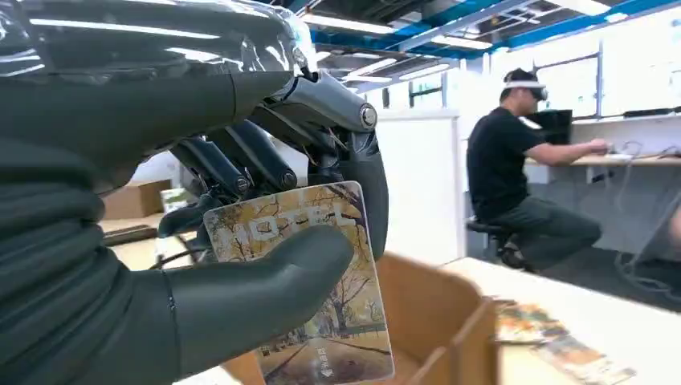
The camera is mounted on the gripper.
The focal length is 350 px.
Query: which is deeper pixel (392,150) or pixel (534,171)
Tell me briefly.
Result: That would be pixel (534,171).
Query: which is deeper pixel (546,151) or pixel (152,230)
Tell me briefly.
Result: That would be pixel (546,151).
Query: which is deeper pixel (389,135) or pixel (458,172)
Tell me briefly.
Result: That would be pixel (458,172).
